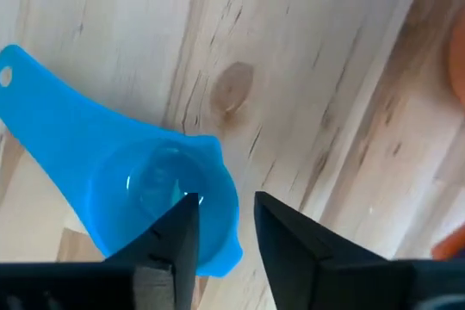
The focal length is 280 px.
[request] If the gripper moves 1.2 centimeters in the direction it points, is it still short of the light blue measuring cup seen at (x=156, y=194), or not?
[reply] Yes
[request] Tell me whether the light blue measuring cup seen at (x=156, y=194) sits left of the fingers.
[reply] Yes
